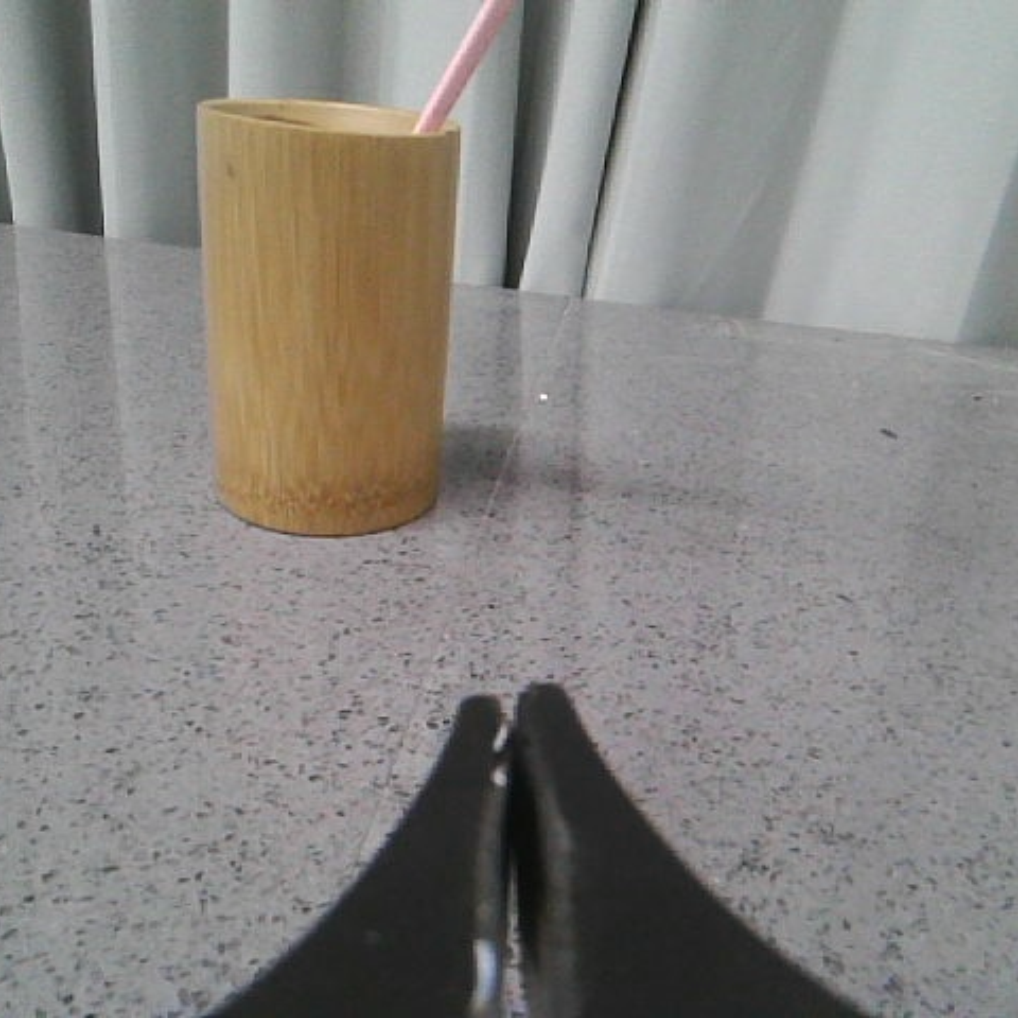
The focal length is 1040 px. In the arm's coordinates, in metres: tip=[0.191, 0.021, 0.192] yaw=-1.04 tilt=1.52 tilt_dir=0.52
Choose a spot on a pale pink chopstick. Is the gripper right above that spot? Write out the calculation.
Pale pink chopstick: at (463, 68)
Going straight down, the gripper lands: below the image
Gap right in the image ≈ -0.017 m
Gap up in the image ≈ 0.229 m
Image right, in the arm's axes = (cos(yaw), sin(yaw)) = (cos(-1.04), sin(-1.04)) = (0.506, -0.862)
Image up, in the arm's axes = (-sin(yaw), cos(yaw)) = (0.862, 0.506)
Move = gap right × image right + gap up × image up = -0.017 × (0.506, -0.862) + 0.229 × (0.862, 0.506) = (0.189, 0.131) m
New position = tip + move = (0.191, 0.021) + (0.189, 0.131) = (0.380, 0.152) m
Distance to move = √(0.189² + 0.131²) = 0.230 m
Lined up (within 0.02 m)? 0.230 ≥ 0.02, so no
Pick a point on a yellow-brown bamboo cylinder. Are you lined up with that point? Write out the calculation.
Yellow-brown bamboo cylinder: at (327, 202)
Going straight down, the gripper lands: below the image
Gap right in the image ≈ -0.054 m
Gap up in the image ≈ 0.209 m
Image right, in the arm's axes = (cos(yaw), sin(yaw)) = (cos(-1.04), sin(-1.04)) = (0.506, -0.862)
Image up, in the arm's axes = (-sin(yaw), cos(yaw)) = (0.862, 0.506)
Move = gap right × image right + gap up × image up = -0.054 × (0.506, -0.862) + 0.209 × (0.862, 0.506) = (0.153, 0.152) m
New position = tip + move = (0.191, 0.021) + (0.153, 0.152) = (0.344, 0.173) m
Distance to move = √(0.153² + 0.152²) = 0.216 m
Lined up (within 0.02 m)? 0.216 ≥ 0.02, so no
